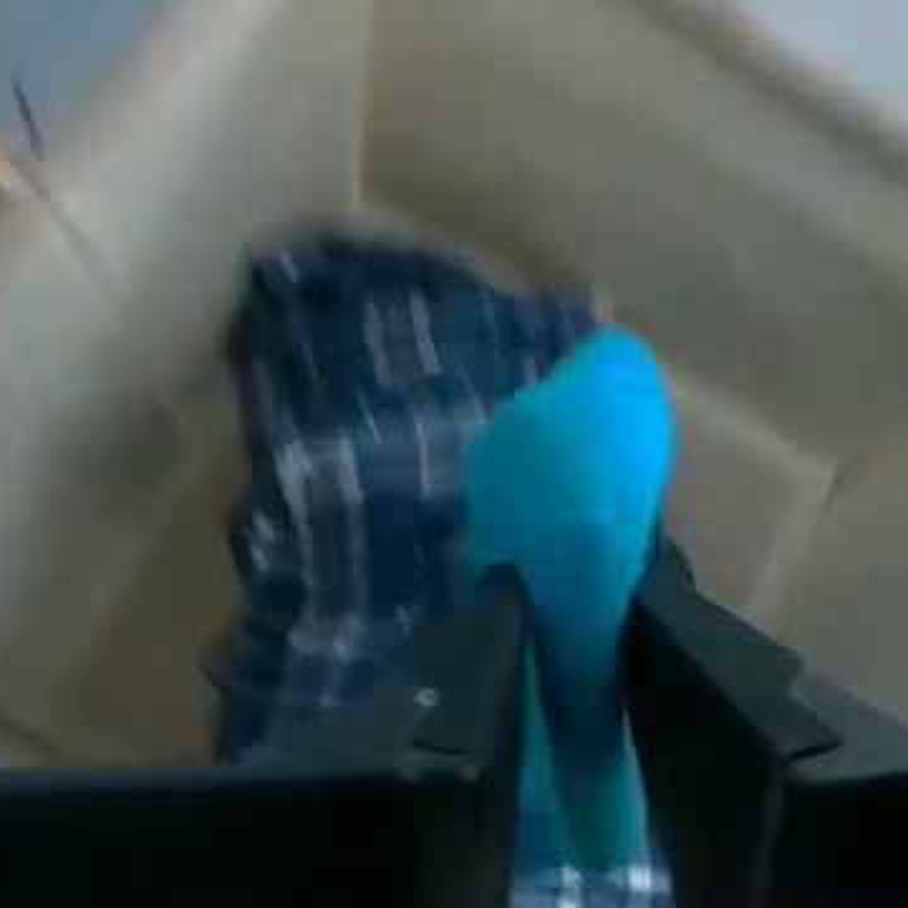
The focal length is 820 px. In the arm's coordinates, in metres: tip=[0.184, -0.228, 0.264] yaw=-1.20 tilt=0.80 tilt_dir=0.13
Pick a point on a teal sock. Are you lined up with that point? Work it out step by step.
Teal sock: pixel (571, 634)
Spot straight below the gripper: (589, 596)
Offset right in the picture ≈ -0.005 m
Offset up in the picture ≈ -0.007 m
Picture right, in the arm's axes = (cos(yaw), sin(yaw)) = (cos(-1.20), sin(-1.20)) = (0.362, -0.932)
Picture up, in the arm's axes = (-sin(yaw), cos(yaw)) = (0.932, 0.362)
Move = offset right · picture right + offset up · picture up = -0.005 · (0.362, -0.932) + (-0.007) · (0.932, 0.362) = (-0.008, 0.002) m
Target = tip + move = (0.184, -0.228) + (-0.008, 0.002) = (0.176, -0.226) m
Distance to move = √((-0.008)² + 0.002²) = 0.008 m
Lined up (within 0.02 m)? 0.008 < 0.02, so yes
